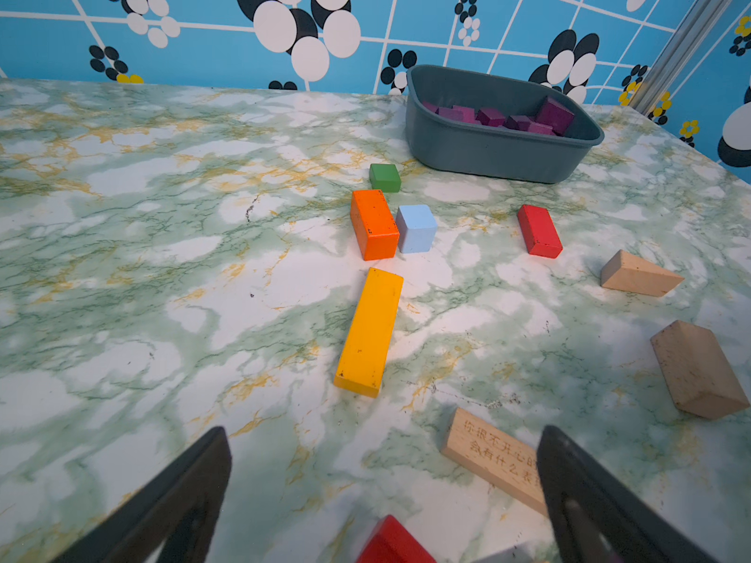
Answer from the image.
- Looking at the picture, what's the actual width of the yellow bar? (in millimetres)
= 29
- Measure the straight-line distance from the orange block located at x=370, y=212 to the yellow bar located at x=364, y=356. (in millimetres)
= 125
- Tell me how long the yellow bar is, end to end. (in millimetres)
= 92
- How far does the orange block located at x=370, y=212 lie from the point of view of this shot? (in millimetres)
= 284
